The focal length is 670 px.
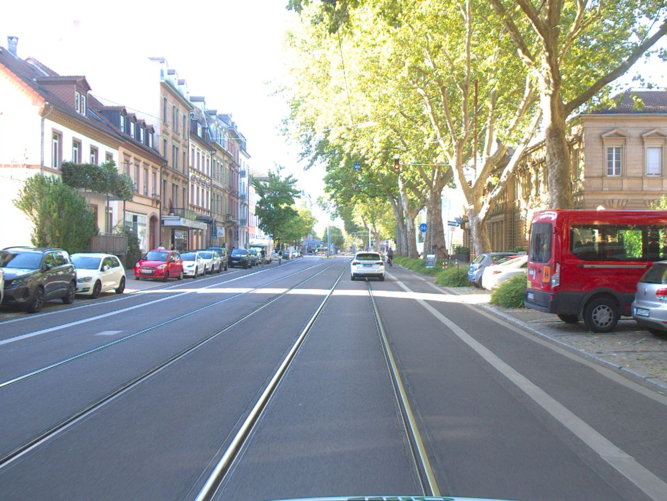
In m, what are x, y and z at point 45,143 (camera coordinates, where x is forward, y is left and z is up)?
(34.38, 14.40, 5.11)

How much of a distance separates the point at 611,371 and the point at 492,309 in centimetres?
1009

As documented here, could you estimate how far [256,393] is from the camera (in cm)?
729

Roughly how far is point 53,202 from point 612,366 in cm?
2904

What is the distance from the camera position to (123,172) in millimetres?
46631

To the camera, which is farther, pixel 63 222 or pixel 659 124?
pixel 659 124

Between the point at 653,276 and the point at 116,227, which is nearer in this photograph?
the point at 653,276

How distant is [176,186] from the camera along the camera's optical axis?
6199 centimetres

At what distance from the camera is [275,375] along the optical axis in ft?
27.2

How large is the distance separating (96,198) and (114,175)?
1833mm

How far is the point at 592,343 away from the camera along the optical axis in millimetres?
12019

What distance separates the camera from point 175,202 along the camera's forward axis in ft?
203

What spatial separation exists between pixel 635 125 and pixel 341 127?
66.7 feet

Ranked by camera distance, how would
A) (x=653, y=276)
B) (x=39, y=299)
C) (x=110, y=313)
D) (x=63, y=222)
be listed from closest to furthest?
(x=653, y=276) < (x=110, y=313) < (x=39, y=299) < (x=63, y=222)

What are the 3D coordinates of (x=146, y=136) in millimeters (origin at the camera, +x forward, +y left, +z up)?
(53798, 14671, 8550)

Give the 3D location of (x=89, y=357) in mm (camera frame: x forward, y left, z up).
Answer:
(9915, 3525, -1468)

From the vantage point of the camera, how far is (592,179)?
150 ft

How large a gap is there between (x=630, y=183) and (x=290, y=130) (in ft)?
80.6

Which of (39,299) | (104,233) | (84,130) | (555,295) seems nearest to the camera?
(555,295)

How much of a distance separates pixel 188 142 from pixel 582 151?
37.7m

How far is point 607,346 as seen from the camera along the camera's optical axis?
1166 centimetres

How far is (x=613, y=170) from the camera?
174ft

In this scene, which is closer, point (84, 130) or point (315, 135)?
point (84, 130)
